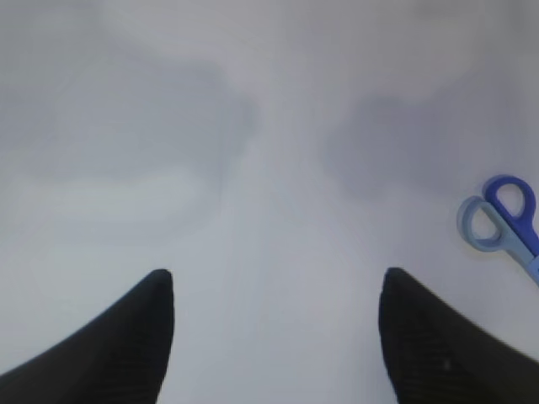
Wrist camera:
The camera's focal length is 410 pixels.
Is the blue scissors seen at (515, 236) positioned less than 300 mm from the arm's fingertips? Reply YES or NO.
Answer:
YES
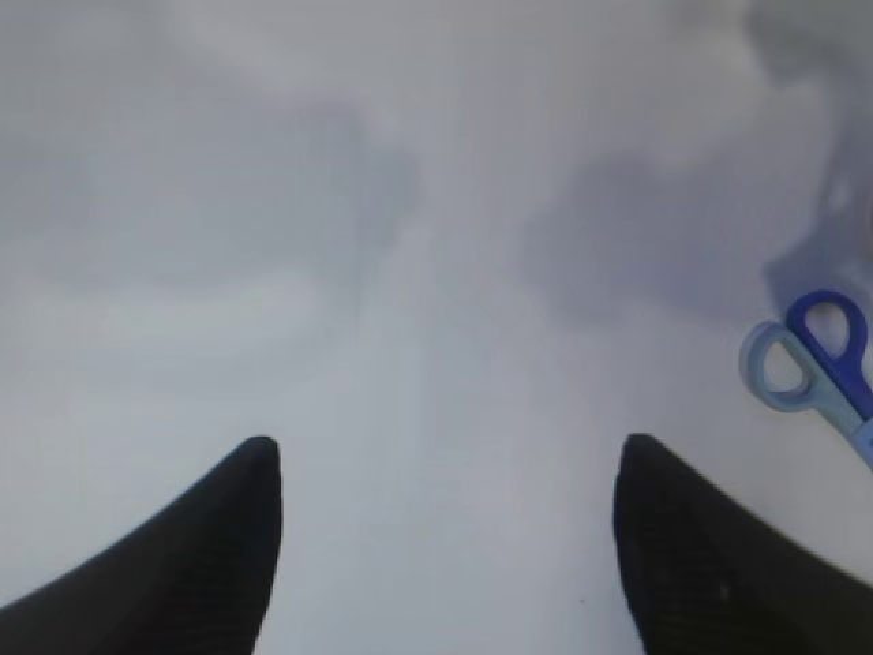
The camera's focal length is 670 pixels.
Is the blue scissors seen at (835, 389) positioned less than 500 mm from the arm's fingertips? Reply YES or NO.
Answer:
YES
